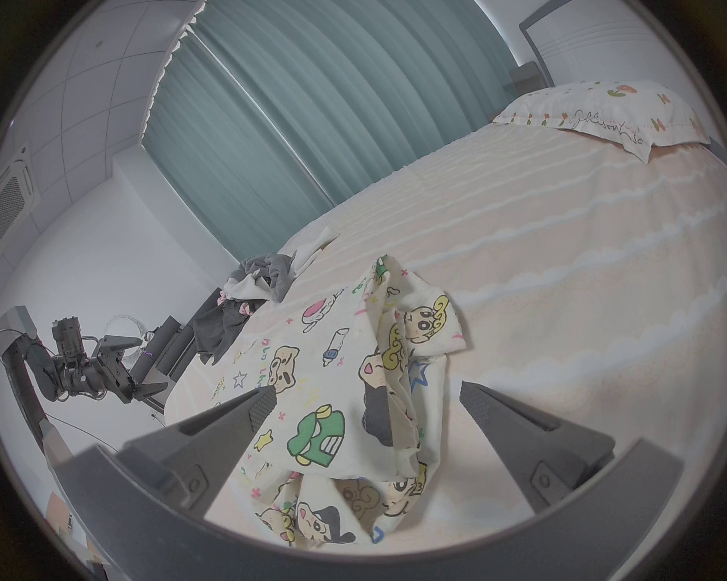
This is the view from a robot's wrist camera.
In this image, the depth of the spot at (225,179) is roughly 1.539 m.
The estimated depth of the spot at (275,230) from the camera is 1.849 m.
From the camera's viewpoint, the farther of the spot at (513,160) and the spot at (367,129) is the spot at (367,129).
